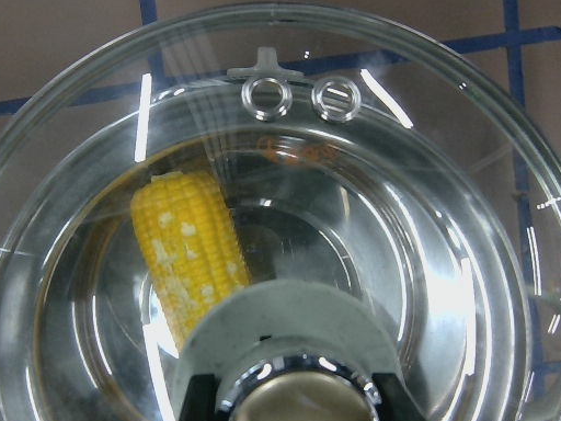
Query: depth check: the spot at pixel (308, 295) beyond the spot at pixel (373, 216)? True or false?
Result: False.
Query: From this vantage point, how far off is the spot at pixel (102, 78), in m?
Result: 0.181
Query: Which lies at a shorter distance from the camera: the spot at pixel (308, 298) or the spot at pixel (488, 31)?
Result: spot at pixel (308, 298)
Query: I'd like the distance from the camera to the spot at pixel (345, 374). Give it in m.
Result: 0.125
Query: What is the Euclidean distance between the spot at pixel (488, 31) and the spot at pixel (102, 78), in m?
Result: 0.275
